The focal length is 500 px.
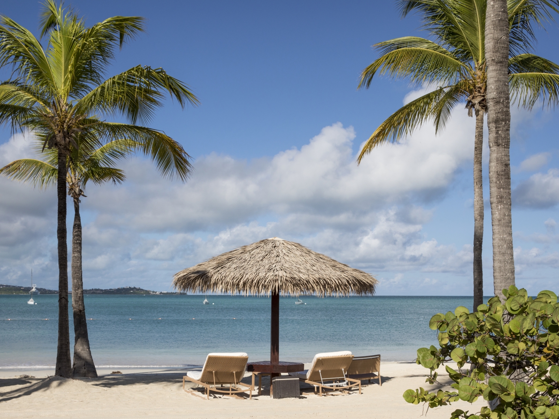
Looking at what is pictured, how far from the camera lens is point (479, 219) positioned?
30.4 feet

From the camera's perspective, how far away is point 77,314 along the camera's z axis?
30.3 ft

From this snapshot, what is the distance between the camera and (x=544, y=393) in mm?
2017

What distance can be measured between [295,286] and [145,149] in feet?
11.6

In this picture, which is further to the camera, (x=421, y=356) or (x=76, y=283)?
(x=76, y=283)

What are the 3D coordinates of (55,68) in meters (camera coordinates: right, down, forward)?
(-3.55, -2.23, 8.06)

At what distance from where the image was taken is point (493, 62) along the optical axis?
4.24 metres

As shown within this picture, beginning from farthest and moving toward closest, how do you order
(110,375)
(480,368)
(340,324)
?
1. (340,324)
2. (110,375)
3. (480,368)

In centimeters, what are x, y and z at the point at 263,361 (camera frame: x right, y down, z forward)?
(-28, 262, 869)

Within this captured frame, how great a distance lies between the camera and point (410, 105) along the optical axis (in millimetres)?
9295

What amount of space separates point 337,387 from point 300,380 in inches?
25.9

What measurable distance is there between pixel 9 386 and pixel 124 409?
7.97ft

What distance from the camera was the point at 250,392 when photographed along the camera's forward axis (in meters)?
7.44

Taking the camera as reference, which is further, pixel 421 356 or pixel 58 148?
pixel 58 148

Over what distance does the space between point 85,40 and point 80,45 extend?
105 mm

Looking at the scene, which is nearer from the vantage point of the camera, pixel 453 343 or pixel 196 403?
pixel 453 343

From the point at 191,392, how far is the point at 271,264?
2381 millimetres

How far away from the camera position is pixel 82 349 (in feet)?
29.9

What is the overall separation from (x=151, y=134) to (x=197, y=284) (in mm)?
2690

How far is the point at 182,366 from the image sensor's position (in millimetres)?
15027

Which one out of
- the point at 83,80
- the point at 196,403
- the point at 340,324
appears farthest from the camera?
the point at 340,324

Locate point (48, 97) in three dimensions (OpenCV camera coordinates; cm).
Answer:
(-373, -181, 821)

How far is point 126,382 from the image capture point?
8.56 metres
